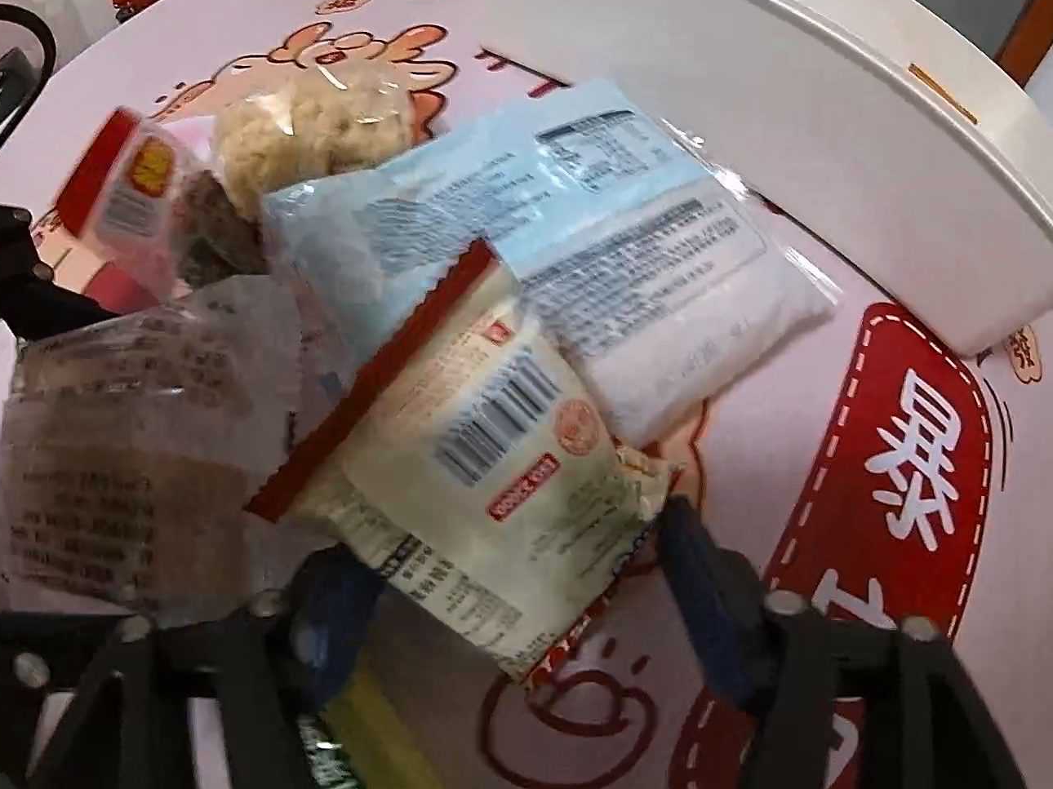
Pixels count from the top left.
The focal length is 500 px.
[request] Compute the depth of the orange-and-white packet in camera coordinates. Report lengths in inches. Digits only.
[reply] 3.5
[request] Need depth of the barcode located at x=522, y=394 from the camera. Report lengths in inches. Digits only.
[reply] 3.6
[request] Need the barcode located at x=522, y=394's length. Report lengths in inches. Digits only.
[reply] 1.0
[request] Can you estimate how wide the barcode located at x=522, y=394 actually is in inches? Digits only.
[reply] 0.4
